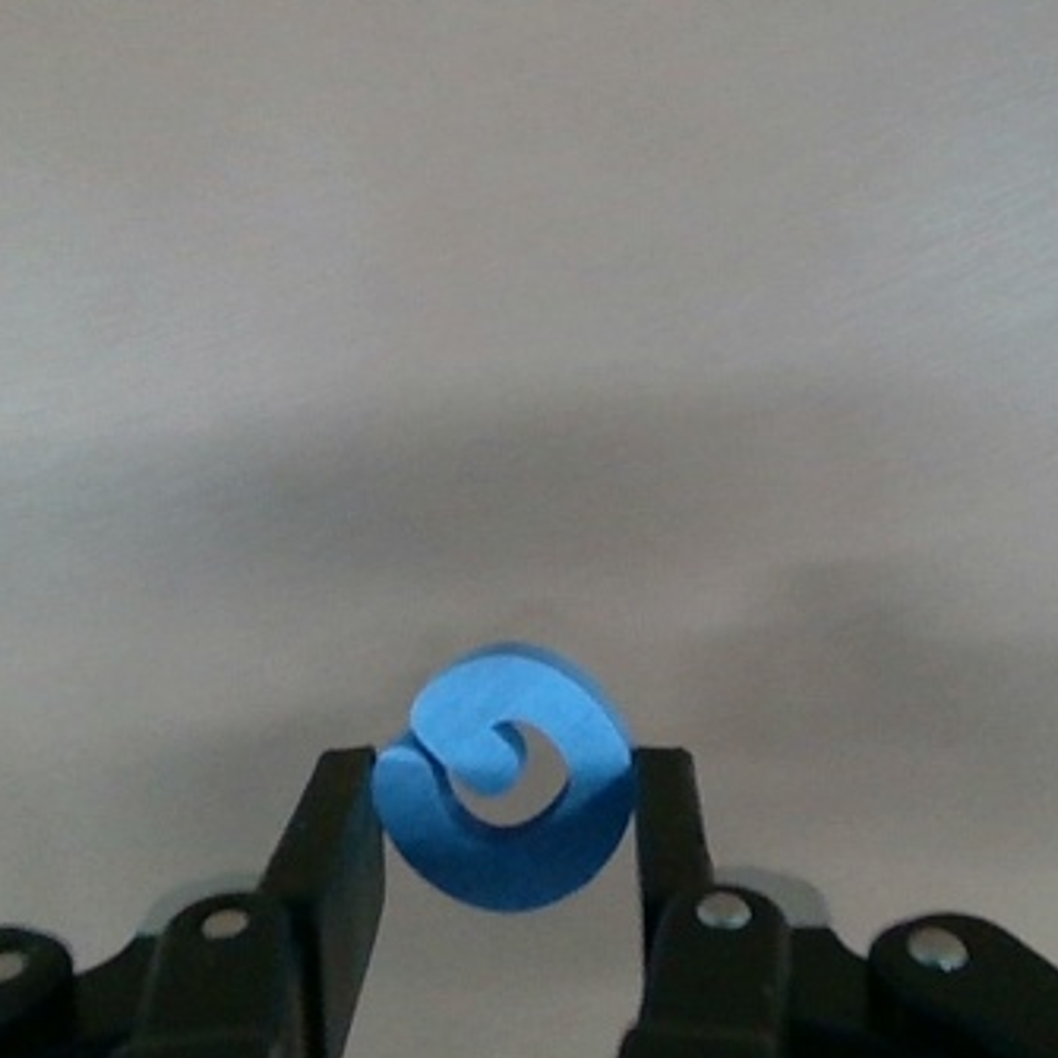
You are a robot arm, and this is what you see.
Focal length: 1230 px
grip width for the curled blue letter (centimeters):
3.1
